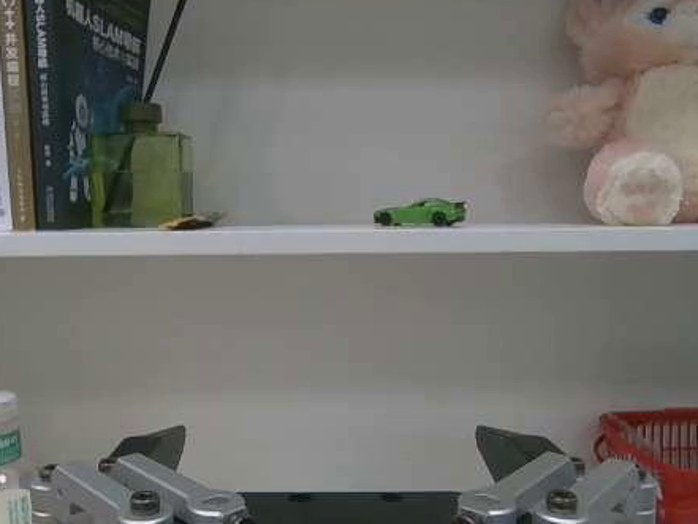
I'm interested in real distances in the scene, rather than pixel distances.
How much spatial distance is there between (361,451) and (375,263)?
0.230 m

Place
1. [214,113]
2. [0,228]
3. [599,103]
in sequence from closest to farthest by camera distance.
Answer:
[0,228] < [599,103] < [214,113]

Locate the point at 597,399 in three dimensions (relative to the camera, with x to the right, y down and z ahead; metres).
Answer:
(0.300, 0.168, 0.771)

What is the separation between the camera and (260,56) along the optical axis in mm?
699

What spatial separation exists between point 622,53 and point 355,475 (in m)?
0.546

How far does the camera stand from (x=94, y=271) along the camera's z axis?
2.309 ft

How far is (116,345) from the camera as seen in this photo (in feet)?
2.340

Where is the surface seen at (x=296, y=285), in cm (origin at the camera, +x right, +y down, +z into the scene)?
(-6.2, 2.8, 72.5)

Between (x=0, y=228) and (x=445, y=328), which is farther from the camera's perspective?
(x=445, y=328)

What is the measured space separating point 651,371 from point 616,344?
56mm

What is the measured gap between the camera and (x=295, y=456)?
744 mm

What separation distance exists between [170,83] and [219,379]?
345mm

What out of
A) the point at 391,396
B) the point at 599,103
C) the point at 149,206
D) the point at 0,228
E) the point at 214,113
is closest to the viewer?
the point at 0,228

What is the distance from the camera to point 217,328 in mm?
722

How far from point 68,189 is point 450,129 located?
0.417m

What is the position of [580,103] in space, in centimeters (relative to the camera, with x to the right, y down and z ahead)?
(22.2, -15.2, 62.8)

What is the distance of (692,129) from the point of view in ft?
1.983

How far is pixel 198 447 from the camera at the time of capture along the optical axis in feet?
2.401

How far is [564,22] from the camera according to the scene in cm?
72.4

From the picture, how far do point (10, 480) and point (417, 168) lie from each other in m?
0.521

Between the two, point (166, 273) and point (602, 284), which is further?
point (602, 284)

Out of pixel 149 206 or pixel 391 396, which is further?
pixel 391 396

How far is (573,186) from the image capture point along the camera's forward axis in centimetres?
74.5
